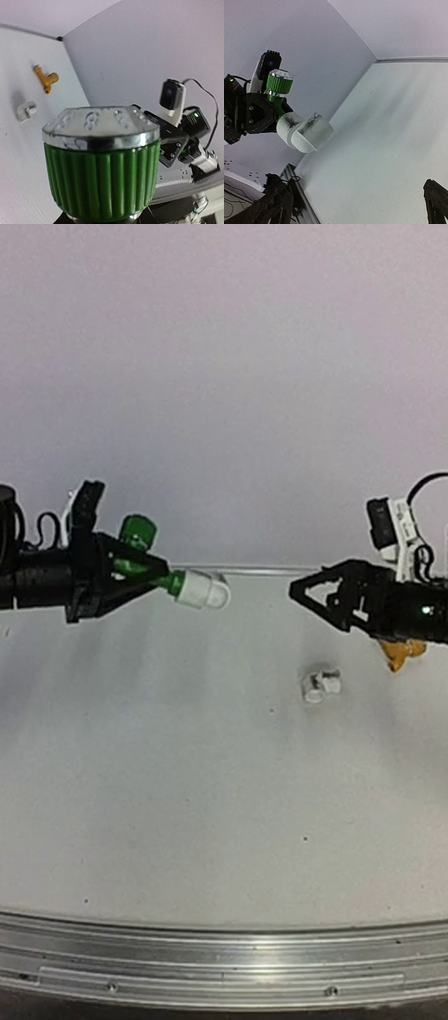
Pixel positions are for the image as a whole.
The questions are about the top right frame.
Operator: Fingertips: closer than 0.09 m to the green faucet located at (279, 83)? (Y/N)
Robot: N
